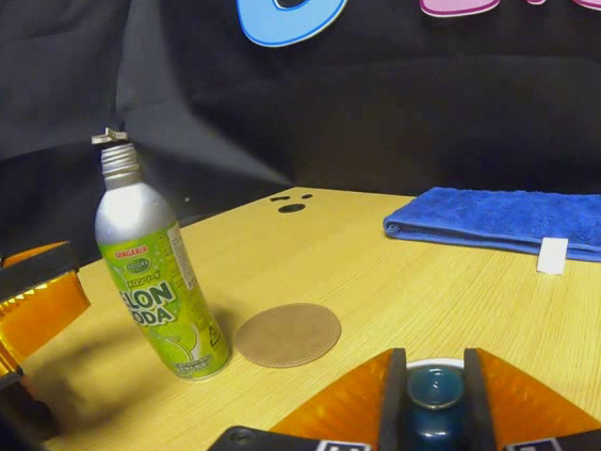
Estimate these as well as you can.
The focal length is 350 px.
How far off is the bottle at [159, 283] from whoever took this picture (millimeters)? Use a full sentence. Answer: Measured from the camera, the bottle at [159, 283] is 230 mm away.
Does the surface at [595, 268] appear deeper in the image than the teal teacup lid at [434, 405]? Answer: yep
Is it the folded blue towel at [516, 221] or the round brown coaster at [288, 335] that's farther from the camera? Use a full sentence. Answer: Measured from the camera, the farther of the folded blue towel at [516, 221] and the round brown coaster at [288, 335] is the folded blue towel.
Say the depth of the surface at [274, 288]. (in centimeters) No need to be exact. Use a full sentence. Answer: The camera sees the surface at [274, 288] at a depth of 40 cm.
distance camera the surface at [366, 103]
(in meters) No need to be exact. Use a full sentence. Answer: The surface at [366, 103] lies at roughly 0.56 m from the camera.
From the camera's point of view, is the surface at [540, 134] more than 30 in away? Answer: nope
